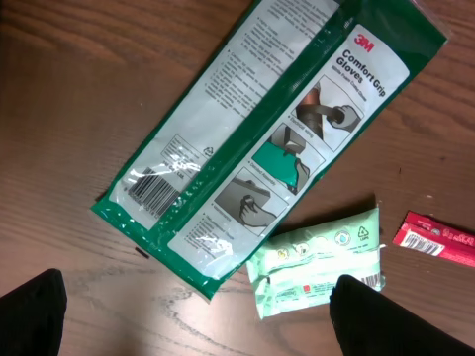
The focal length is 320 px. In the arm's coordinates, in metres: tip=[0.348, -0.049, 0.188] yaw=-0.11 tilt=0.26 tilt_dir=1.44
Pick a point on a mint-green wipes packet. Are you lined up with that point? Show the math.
Mint-green wipes packet: pixel (300, 262)
Where the gripper would land: (199, 176)
Error right in the picture ≈ 0.091 m
Error up in the picture ≈ -0.076 m
Picture right, in the arm's axes = (cos(yaw), sin(yaw)) = (cos(-0.11), sin(-0.11)) = (0.994, -0.110)
Picture up, in the arm's axes = (-sin(yaw), cos(yaw)) = (0.110, 0.994)
Move = error right × picture right + error up × picture up = 0.091 × (0.994, -0.110) + (-0.076) × (0.110, 0.994) = (0.082, -0.086) m
Goal = tip + move = (0.348, -0.049) + (0.082, -0.086) = (0.430, -0.135) m
Length of the move = √(0.082² + (-0.086)²) = 0.119 m
Lined up (within 0.02 m)? 0.119 ≥ 0.02, so no
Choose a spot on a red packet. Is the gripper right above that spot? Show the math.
Red packet: pixel (426, 236)
Where the gripper would land: (199, 176)
Error right in the picture ≈ 0.214 m
Error up in the picture ≈ -0.058 m
Picture right, in the arm's axes = (cos(yaw), sin(yaw)) = (cos(-0.11), sin(-0.11)) = (0.994, -0.110)
Picture up, in the arm's axes = (-sin(yaw), cos(yaw)) = (0.110, 0.994)
Move = error right × picture right + error up × picture up = 0.214 × (0.994, -0.110) + (-0.058) × (0.110, 0.994) = (0.206, -0.081) m
Goal = tip + move = (0.348, -0.049) + (0.206, -0.081) = (0.554, -0.130) m
Length of the move = √(0.206² + (-0.081)²) = 0.221 m
Lined up (within 0.02 m)? 0.221 ≥ 0.02, so no
